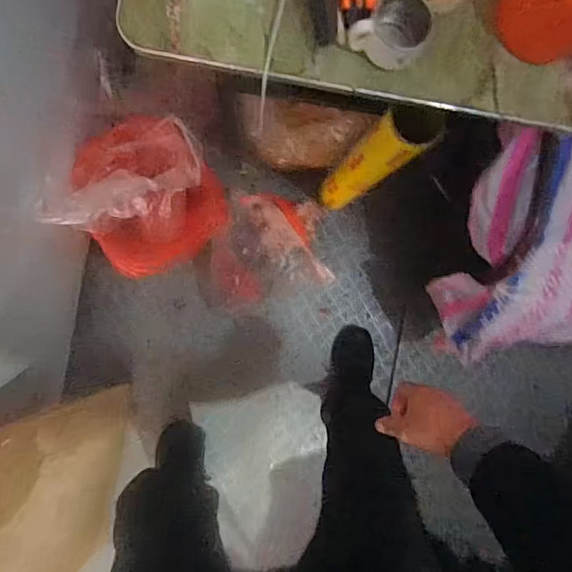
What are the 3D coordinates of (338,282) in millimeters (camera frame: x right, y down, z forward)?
(136, -10, 1249)

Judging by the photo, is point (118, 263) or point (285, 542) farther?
point (285, 542)

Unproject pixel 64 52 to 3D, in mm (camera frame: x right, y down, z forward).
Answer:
(-380, -401, 825)

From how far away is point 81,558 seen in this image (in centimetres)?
104.5

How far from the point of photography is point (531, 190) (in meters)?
0.768

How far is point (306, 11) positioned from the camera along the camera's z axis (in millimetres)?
535

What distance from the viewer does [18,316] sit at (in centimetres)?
85.2

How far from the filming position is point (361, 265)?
1.264 meters

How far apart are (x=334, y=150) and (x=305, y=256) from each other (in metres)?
0.293

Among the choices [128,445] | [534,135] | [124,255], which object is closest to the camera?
[534,135]

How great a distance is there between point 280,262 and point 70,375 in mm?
569

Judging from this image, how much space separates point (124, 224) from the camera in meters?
1.000

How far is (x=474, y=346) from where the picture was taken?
0.946 metres

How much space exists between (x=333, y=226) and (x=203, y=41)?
756 mm

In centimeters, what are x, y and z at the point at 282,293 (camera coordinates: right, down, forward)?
(-0.9, 1.8, 121.7)

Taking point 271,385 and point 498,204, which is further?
point 271,385

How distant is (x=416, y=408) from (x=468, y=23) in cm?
46.9

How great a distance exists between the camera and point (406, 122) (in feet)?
2.184

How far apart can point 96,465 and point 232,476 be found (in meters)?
0.335

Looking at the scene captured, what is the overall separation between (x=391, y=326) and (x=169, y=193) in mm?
675

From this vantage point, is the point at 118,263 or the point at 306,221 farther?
the point at 306,221

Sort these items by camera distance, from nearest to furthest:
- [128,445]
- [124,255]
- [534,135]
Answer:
[534,135], [124,255], [128,445]

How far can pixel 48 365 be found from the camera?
41.09 inches
